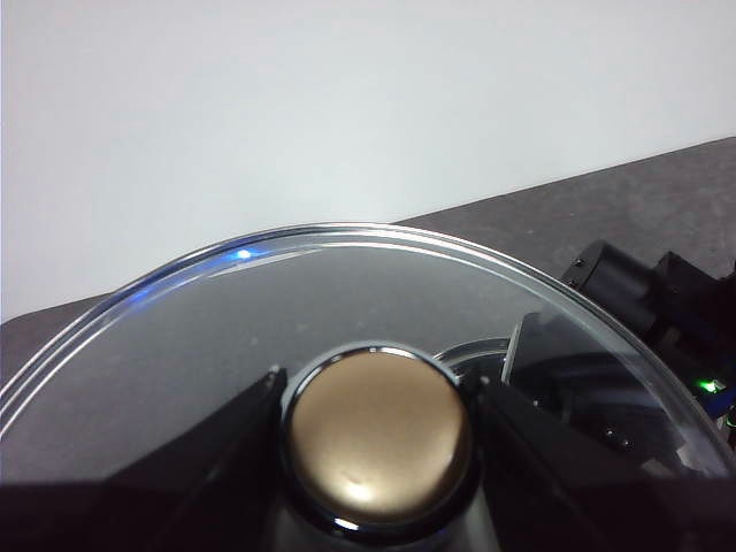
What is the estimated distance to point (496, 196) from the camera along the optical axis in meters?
0.95

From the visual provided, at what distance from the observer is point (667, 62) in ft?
3.00

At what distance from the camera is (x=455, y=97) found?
82.0 cm

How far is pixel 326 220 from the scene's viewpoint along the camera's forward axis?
2.816 feet

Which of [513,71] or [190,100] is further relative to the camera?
[513,71]

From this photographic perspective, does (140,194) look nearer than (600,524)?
No

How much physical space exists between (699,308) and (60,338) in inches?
11.36

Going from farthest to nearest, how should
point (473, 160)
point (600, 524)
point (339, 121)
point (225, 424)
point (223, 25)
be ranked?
point (473, 160) → point (339, 121) → point (223, 25) → point (225, 424) → point (600, 524)

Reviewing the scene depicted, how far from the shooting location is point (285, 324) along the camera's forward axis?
21.4 centimetres

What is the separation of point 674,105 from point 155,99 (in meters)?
0.89

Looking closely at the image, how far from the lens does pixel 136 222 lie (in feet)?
2.45

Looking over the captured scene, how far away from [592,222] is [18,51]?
81.8cm

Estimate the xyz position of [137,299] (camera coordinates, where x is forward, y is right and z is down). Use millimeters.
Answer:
(206, -94, 9)

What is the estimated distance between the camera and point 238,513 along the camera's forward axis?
93 millimetres

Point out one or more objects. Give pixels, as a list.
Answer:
- glass lid (230,334)

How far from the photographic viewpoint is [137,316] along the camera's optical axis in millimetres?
206

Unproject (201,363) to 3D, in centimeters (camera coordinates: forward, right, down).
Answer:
(20.7, -6.9, 3.4)

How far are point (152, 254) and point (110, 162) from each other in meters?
0.15
